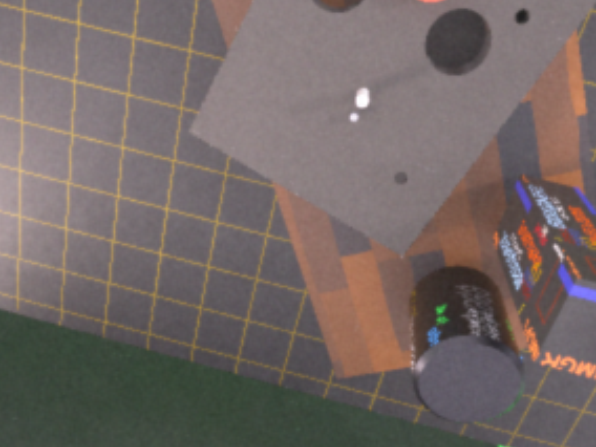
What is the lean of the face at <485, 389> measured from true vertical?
about 90°
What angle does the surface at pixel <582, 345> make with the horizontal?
about 0°
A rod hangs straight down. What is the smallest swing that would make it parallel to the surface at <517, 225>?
about 0°
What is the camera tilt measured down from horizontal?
about 66°
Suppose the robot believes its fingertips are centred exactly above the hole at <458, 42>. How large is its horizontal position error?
about 7.6 cm
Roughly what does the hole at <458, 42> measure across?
about 4.1 cm
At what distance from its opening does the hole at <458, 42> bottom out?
about 2.8 cm
